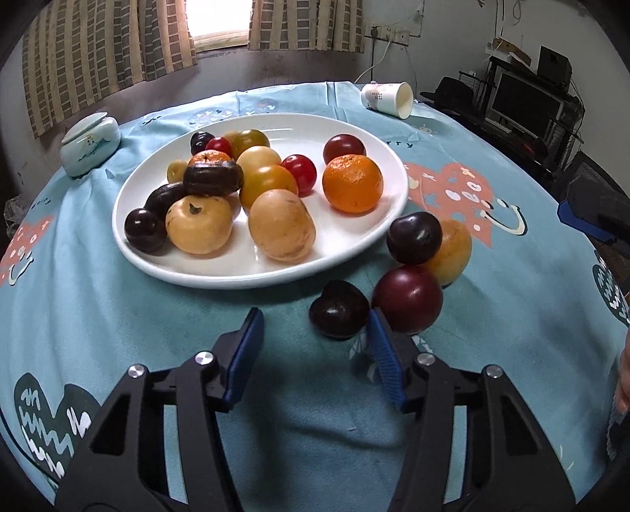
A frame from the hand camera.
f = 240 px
Prompt: I want the one farther from the camera, the surface at <320, 143> or the yellow-orange fruit at <452, 253>.
Response: the surface at <320, 143>

Prompt: i need the depth for the dark heart-shaped fruit at <338, 312>
Response: around 11.4 cm

Prompt: Camera distance of the dark plum at <414, 236>?
Response: around 11.1 cm

Prompt: What's the depth to the paper cup at <387, 97>?
Response: around 35.1 cm

Prompt: Which is closer to the camera if you compare the red plum at <406, 298> and the surface at <465, 125>?
Response: the red plum at <406, 298>

Prompt: If you stretched a string from the red plum at <406, 298> straight to the surface at <391, 59>, how long would it be?
Response: around 125.1 cm

Prompt: Is the white plate at <371, 236> less than 6 cm out from the lens? (Y/N)
Response: N

Prompt: What is the depth value of the tan fruit at <282, 224>?
Response: around 12.4 cm

